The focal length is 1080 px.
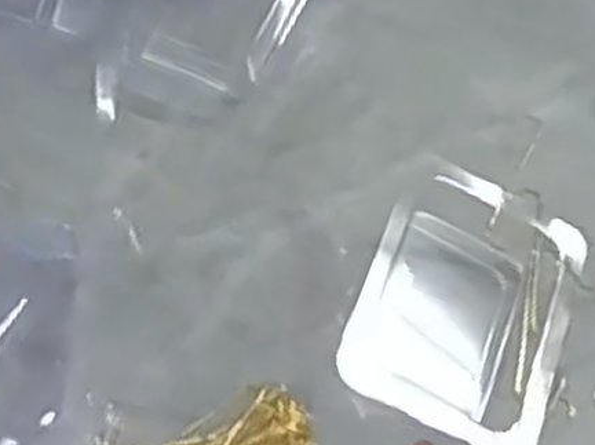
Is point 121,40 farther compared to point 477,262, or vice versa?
point 121,40

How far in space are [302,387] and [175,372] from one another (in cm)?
4.8

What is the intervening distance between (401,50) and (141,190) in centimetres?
12.9

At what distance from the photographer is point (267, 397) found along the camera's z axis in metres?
0.374

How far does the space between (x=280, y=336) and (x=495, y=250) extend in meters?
0.090

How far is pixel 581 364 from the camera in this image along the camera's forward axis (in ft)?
1.270

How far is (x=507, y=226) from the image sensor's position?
41.7 cm

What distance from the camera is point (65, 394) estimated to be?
39.0cm

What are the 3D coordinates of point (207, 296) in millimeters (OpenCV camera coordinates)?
(-34, 28, 407)

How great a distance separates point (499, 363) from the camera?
1.273 feet

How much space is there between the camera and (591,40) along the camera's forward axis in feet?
1.495

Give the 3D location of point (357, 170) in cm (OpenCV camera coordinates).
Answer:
(2.4, -2.1, 42.8)

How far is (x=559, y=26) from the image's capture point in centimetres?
46.2

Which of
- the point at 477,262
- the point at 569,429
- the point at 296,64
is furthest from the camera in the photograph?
the point at 296,64

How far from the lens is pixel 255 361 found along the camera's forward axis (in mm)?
394

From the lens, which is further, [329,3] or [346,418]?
[329,3]

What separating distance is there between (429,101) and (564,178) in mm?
66

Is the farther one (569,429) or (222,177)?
(222,177)

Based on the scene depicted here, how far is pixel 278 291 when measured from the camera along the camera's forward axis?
406 millimetres

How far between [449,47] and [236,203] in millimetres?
119

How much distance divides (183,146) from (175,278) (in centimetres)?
5.8

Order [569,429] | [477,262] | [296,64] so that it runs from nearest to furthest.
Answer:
[569,429], [477,262], [296,64]

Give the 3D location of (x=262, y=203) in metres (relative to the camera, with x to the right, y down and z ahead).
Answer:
(-0.014, -0.008, 0.423)
